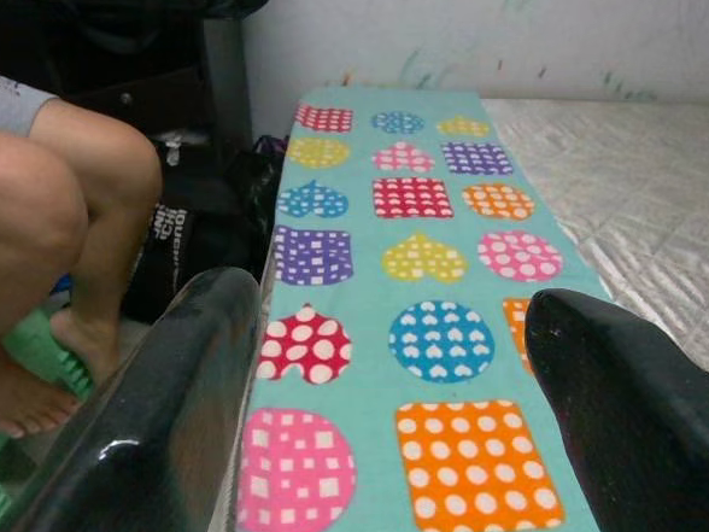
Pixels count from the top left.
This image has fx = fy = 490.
What's the distance from my viewpoint to the surface at [220, 418]? Tell me briefly.
Answer: 0.076 meters.
Give the depth of the surface at [111, 94] relative to the camera. Answer in a sentence.
Answer: I'd estimate 0.956 meters.
Is the surface at [579, 171] more than 2 meters from where the picture was taken?
Answer: Nope
Give the depth of the surface at [11, 267] relative to the camera. Tell me briefly.
Answer: Roughly 0.510 meters.
Between the surface at [596, 342] and the surface at [441, 294], what's closest to the camera? Answer in a sentence.
Answer: The nearer one is the surface at [596, 342].
Distance from camera to the surface at [538, 228]: does it exceed 1 meter?
Answer: Nope
Estimate, in the real 3D scene, the distance from the surface at [111, 94] to the surface at [579, 171]. Tell me briefly.
Answer: Around 0.938 meters.
